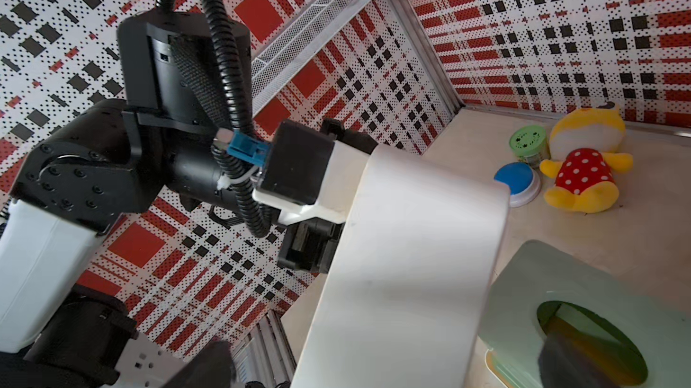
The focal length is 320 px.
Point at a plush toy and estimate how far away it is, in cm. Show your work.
Location: (585, 137)
Opposite edges: (586, 108), (586, 212)
Span in the image = 212 - 108 = 104 px
Actual span ≈ 16.9 cm
Distance = focal length · actual span / span in the image = 320 · 16.9 / 104 = 52.0 cm
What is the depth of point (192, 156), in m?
0.219
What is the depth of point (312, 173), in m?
0.134
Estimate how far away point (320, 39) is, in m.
0.640
